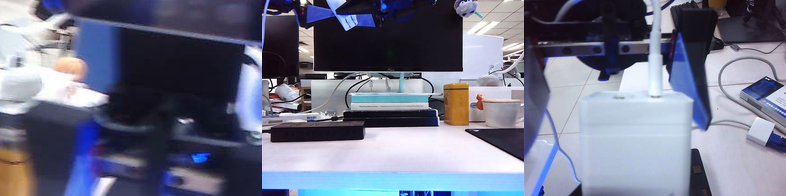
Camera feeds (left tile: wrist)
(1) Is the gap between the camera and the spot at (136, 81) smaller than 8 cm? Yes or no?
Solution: No.
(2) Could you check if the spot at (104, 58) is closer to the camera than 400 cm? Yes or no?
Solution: Yes.
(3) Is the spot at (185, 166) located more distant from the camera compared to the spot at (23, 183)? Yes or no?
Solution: No.
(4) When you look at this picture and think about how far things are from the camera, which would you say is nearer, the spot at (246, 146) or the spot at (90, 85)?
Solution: The spot at (246, 146).
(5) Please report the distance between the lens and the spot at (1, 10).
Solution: Around 399.1 cm.
